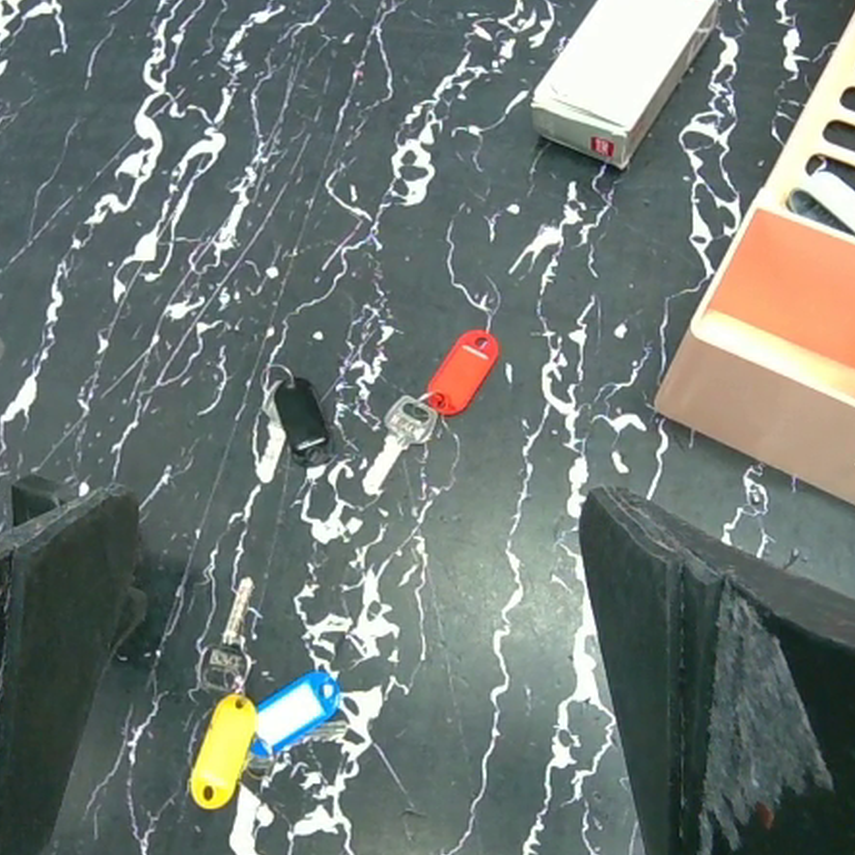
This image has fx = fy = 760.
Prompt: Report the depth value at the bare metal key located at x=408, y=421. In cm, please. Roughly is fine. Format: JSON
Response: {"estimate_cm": 38}

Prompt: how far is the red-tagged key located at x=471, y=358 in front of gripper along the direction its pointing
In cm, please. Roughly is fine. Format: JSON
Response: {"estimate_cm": 18}

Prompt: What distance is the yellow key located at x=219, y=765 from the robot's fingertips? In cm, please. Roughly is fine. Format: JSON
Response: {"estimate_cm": 24}

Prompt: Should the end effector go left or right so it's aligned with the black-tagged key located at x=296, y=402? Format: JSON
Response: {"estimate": "left"}

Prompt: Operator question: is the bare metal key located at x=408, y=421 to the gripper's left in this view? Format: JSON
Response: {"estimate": false}

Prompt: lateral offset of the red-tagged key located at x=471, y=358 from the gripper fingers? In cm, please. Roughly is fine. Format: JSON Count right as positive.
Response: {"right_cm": 5}

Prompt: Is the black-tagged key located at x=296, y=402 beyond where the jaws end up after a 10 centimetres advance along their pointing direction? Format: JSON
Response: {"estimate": true}

